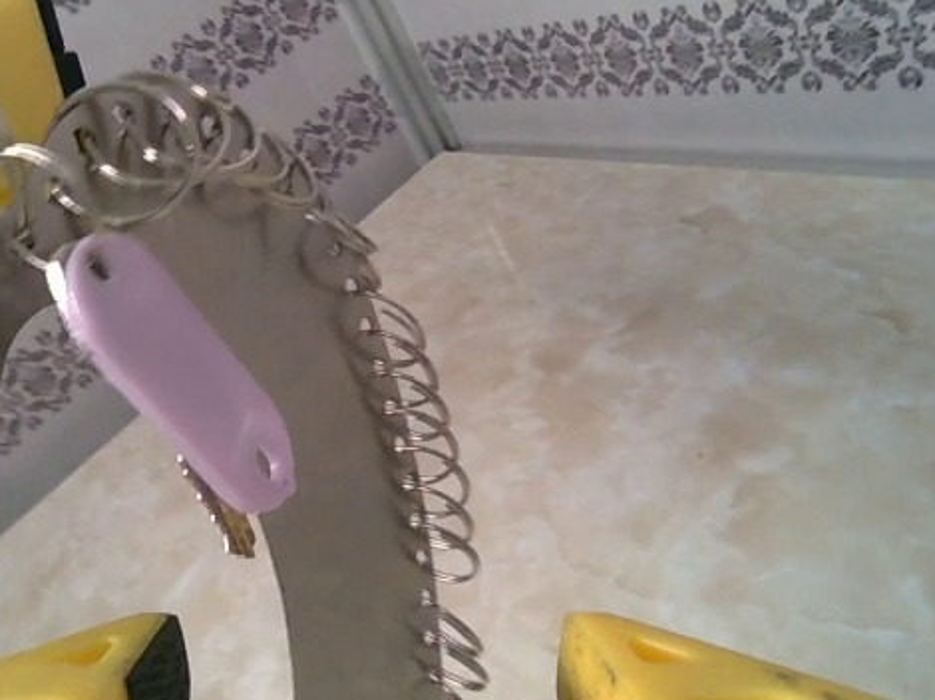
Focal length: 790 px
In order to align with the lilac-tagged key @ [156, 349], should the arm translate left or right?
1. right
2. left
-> 2
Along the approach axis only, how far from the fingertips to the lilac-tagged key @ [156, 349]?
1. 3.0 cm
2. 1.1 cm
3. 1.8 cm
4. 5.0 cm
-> 1
